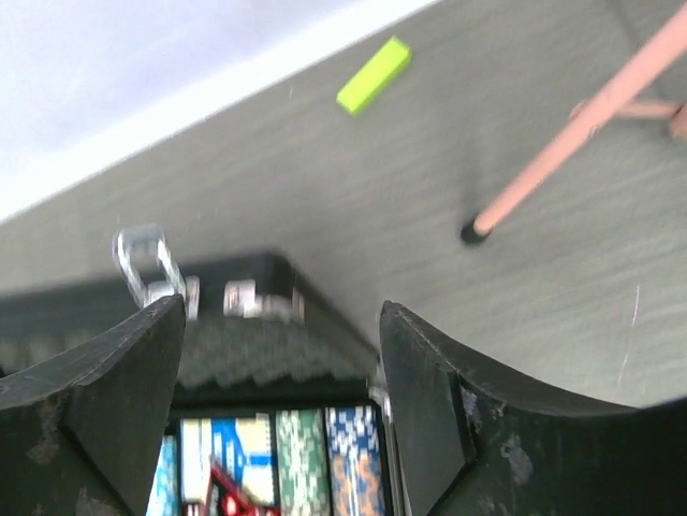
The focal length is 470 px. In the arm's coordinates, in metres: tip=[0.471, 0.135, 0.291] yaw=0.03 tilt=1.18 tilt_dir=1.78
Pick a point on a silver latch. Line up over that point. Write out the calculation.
Silver latch: at (154, 247)
Going straight down, the gripper lands at: (411, 355)
Error right in the picture ≈ -0.059 m
Error up in the picture ≈ 0.031 m
Picture right, in the arm's axes = (cos(yaw), sin(yaw)) = (cos(0.03), sin(0.03)) = (1.000, 0.030)
Picture up, in the arm's axes = (-sin(yaw), cos(yaw)) = (-0.030, 1.000)
Move = error right · picture right + error up · picture up = -0.059 · (1.000, 0.030) + 0.031 · (-0.030, 1.000) = (-0.060, 0.029) m
New position = tip + move = (0.471, 0.135) + (-0.060, 0.029) = (0.411, 0.164) m
Distance to move = √((-0.060)² + 0.029²) = 0.067 m
Lined up before moving (within 0.02 m)? 0.067 ≥ 0.02, so no
